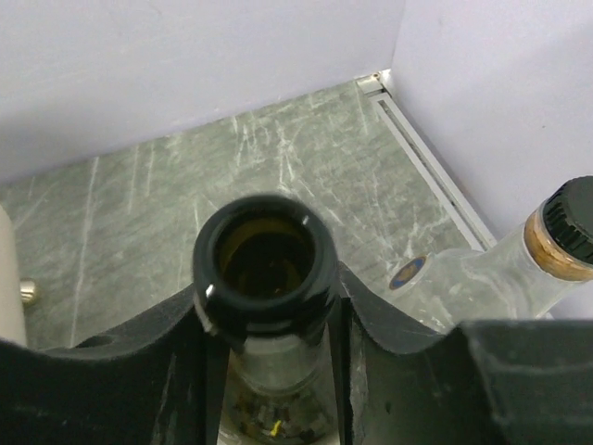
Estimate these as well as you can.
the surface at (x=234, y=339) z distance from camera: 3 inches.
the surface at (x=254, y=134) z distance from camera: 18 inches.
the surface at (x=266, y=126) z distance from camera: 19 inches.
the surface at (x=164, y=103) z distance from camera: 17 inches.
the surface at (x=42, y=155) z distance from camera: 17 inches.
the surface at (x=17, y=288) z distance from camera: 11 inches.
